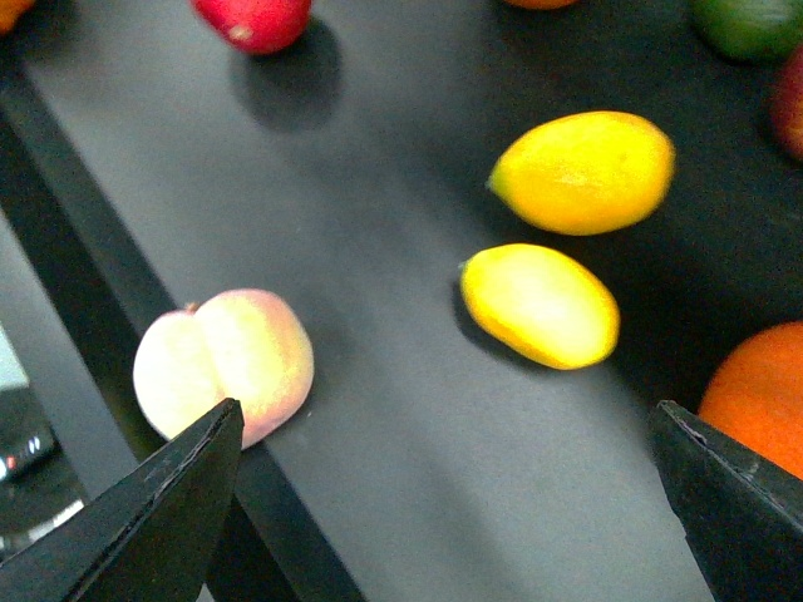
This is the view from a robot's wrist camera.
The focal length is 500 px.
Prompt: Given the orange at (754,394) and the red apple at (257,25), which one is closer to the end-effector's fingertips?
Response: the orange

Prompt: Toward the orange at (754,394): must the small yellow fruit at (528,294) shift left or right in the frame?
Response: right

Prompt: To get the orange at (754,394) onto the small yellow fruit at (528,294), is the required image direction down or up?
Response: up

